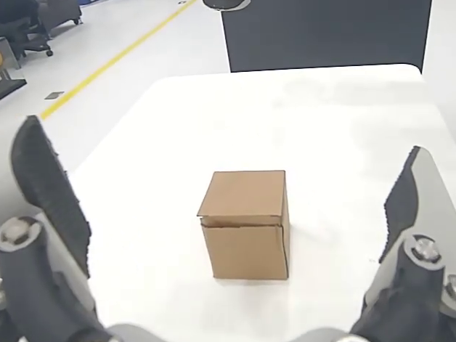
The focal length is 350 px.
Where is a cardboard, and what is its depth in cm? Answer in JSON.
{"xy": [245, 207], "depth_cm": 33.4}
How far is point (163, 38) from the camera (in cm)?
359.1
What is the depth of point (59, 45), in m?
4.014
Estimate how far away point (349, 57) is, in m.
1.298
